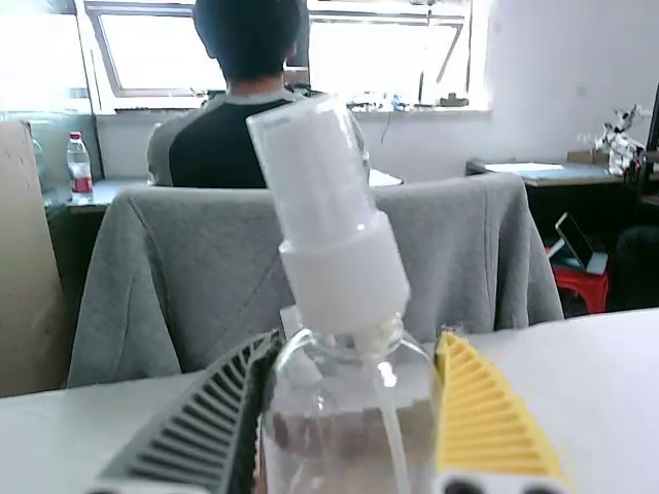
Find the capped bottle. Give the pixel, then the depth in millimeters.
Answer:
(340, 422), 104 millimeters

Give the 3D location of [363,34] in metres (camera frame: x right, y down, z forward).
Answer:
(0.165, -1.113, 2.403)

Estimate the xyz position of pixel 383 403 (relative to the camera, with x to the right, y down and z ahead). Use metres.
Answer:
(0.011, 0.034, 0.103)

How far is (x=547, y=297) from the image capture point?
625mm

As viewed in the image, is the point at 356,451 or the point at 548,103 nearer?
the point at 356,451

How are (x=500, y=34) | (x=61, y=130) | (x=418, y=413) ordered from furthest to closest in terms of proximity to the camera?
(x=500, y=34) → (x=61, y=130) → (x=418, y=413)

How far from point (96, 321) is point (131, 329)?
41 mm

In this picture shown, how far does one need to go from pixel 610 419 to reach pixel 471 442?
42.8cm

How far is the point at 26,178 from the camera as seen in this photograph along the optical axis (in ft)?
3.783

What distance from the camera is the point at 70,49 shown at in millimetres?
1977

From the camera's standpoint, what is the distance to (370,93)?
2500mm

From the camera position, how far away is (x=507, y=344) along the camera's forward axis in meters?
0.568

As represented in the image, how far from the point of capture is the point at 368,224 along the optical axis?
96mm

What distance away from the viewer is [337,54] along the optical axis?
7.921 ft

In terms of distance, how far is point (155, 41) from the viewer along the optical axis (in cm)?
222.3

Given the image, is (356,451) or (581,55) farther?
(581,55)

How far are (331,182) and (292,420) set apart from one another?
0.056 metres

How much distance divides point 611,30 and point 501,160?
35.87 inches
